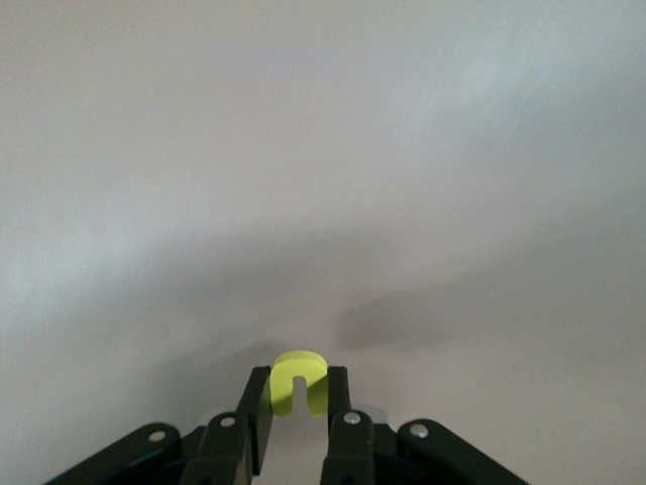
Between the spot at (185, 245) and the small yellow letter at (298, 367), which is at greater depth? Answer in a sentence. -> Of the spot at (185, 245) and the small yellow letter at (298, 367), the one farther from the camera is the spot at (185, 245).
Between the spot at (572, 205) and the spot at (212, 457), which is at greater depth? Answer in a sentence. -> Of the spot at (572, 205) and the spot at (212, 457), the one farther from the camera is the spot at (572, 205).
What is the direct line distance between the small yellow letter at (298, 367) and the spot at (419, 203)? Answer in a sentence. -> Going straight from the small yellow letter at (298, 367) to the spot at (419, 203) covers 4.1 in.
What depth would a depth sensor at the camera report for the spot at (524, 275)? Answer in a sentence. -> The spot at (524, 275) has a depth from the camera of 7.9 in.
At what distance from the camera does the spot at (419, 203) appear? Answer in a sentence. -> In camera coordinates, the spot at (419, 203) has a depth of 7.8 in.
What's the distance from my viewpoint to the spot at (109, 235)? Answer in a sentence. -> In camera coordinates, the spot at (109, 235) has a depth of 8.4 in.
